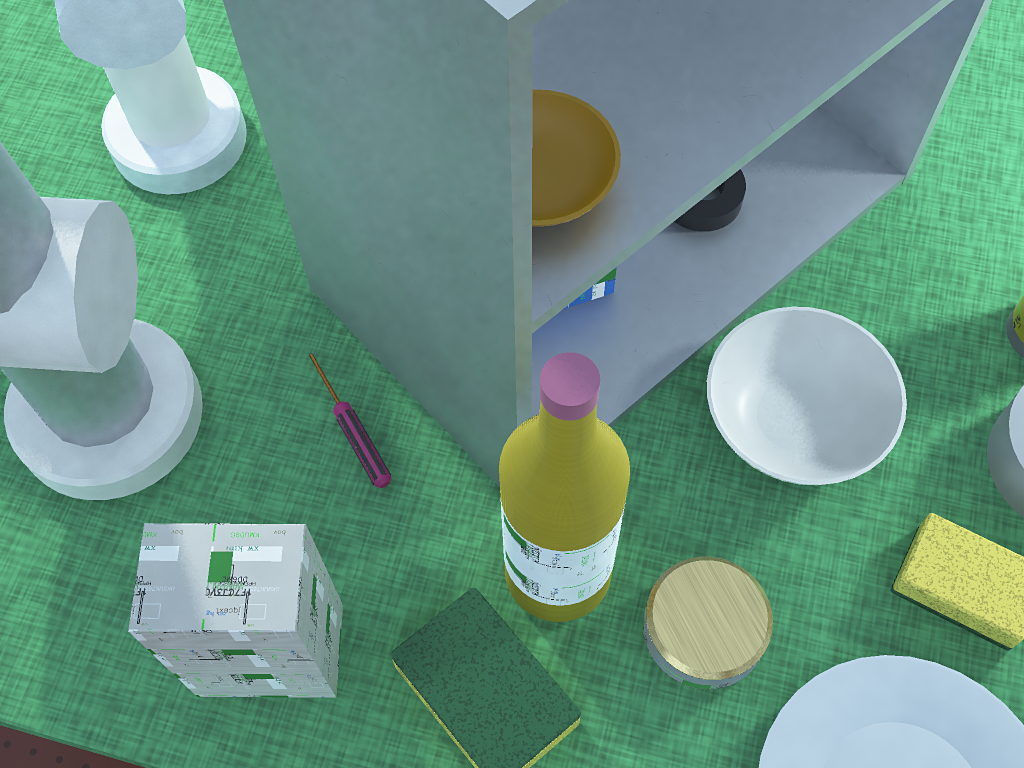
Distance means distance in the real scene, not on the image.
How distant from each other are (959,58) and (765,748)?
50.4 centimetres

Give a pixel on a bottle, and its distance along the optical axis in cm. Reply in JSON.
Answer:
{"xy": [562, 496], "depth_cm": 69.4}

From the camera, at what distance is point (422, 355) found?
0.861m

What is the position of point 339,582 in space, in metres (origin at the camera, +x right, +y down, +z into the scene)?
(-0.122, 0.141, 0.892)

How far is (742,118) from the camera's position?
751 mm

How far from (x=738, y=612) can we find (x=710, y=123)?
324 millimetres

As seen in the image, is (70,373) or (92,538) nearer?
(70,373)

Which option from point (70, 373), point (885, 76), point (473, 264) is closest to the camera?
point (473, 264)

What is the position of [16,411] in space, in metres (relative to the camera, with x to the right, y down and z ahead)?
(-0.362, 0.020, 0.917)

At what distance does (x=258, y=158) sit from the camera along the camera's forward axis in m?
1.059

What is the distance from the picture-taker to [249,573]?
2.372ft

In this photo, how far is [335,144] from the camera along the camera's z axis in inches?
28.34

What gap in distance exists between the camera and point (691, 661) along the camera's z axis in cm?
82.8

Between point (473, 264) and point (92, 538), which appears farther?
point (92, 538)

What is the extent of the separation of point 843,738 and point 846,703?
0.90 inches

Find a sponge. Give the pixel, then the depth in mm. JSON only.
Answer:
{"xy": [965, 581], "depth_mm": 856}

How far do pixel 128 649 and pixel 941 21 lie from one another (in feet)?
2.371

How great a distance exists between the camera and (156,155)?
1019 millimetres

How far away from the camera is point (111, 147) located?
1.024 metres
